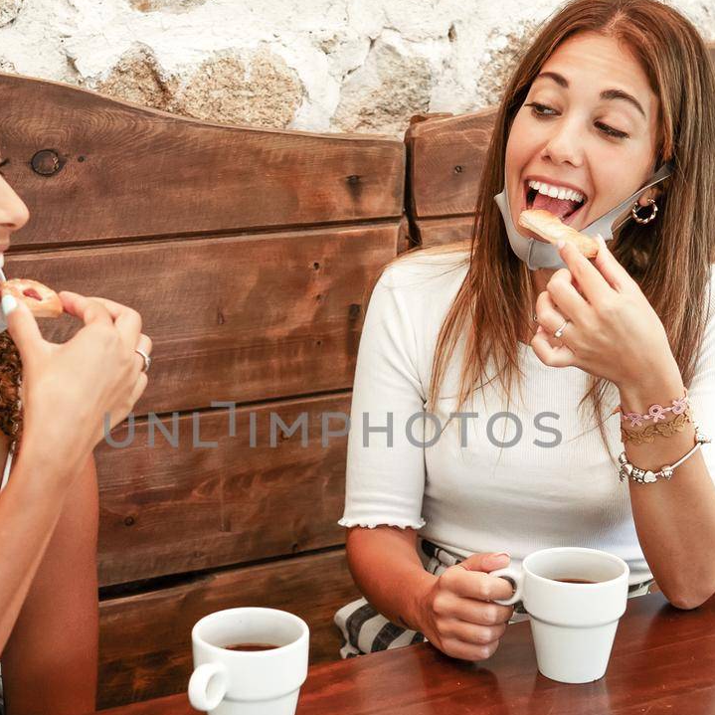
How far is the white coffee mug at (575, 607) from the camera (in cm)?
130.1
